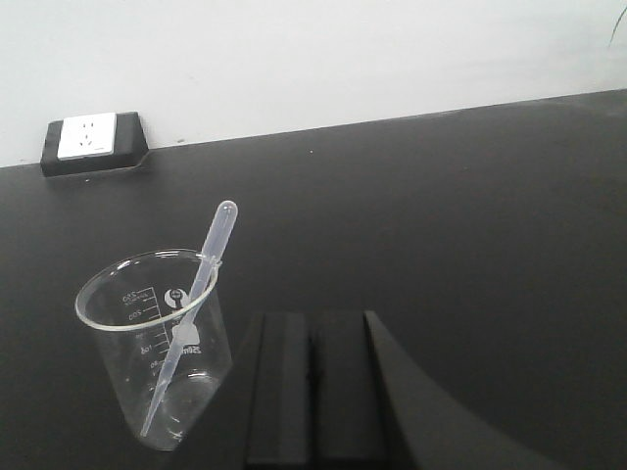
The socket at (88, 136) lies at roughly 80cm from the camera.
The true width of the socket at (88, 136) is 9cm.
